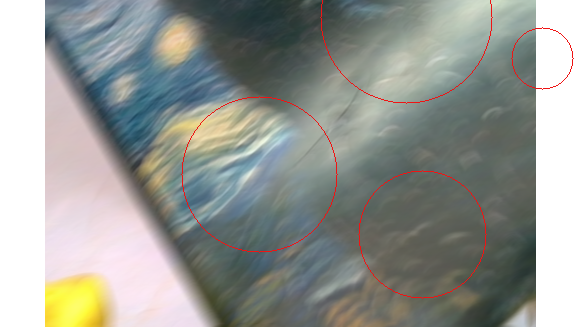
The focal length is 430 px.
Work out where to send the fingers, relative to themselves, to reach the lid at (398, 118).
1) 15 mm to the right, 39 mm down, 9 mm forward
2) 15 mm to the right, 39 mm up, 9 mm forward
2

